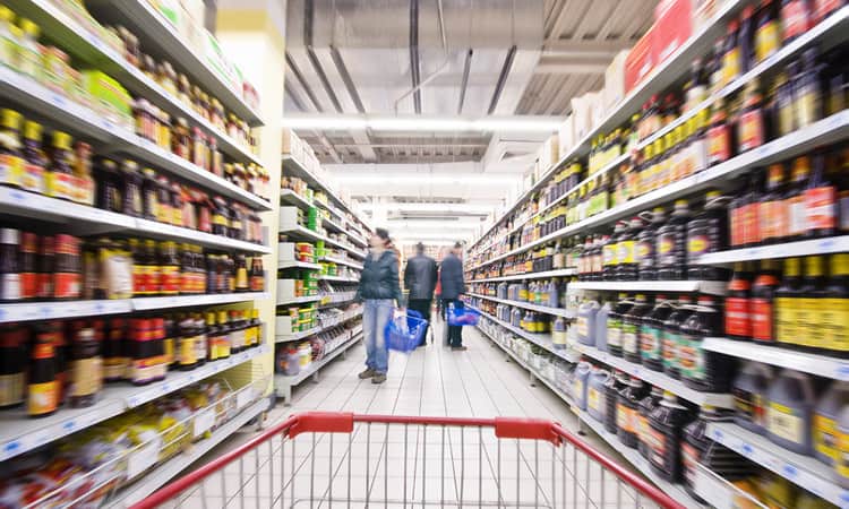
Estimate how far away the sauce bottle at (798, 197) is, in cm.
131.4
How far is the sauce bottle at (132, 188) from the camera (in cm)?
178.6
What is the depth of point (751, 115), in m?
1.490
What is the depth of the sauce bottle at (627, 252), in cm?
235.9
